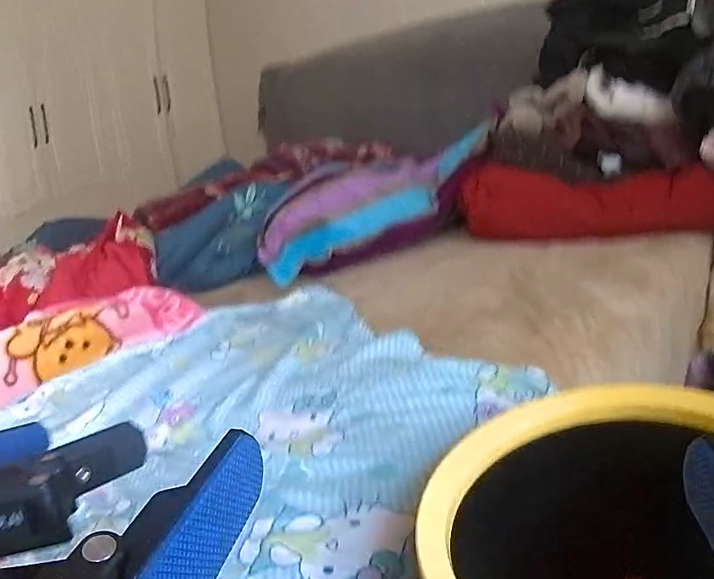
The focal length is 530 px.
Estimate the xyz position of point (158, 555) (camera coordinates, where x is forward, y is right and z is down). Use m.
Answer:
(0.081, -0.038, 0.047)

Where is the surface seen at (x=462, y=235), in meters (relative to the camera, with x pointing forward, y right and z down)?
(1.070, 0.218, -0.114)

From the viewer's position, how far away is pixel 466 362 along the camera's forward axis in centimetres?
50.1

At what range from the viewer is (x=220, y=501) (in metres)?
0.104

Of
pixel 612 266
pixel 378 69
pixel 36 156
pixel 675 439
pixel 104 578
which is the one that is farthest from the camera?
pixel 36 156

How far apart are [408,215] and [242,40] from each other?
2.371m

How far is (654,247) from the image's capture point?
77.1 cm

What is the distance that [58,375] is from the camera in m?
0.709

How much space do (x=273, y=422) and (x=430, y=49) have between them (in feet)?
5.391

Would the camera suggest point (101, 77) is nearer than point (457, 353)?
No

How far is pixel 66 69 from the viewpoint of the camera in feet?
8.043

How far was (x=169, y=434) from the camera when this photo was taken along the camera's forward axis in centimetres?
52.5

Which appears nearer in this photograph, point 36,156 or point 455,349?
point 455,349

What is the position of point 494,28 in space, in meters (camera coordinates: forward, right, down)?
(1.574, 0.427, -0.893)

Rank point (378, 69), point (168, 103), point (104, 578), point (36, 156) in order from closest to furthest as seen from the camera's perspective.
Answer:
point (104, 578), point (378, 69), point (36, 156), point (168, 103)

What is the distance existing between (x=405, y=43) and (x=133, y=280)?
4.685 ft

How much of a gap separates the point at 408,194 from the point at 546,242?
0.298 meters

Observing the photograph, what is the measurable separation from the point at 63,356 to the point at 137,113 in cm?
254.1

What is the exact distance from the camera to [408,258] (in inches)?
38.36

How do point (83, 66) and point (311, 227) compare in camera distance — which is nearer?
point (311, 227)

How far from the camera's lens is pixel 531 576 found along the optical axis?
39.3 centimetres

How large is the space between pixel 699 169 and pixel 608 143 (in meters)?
0.203

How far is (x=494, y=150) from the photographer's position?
1.001 metres
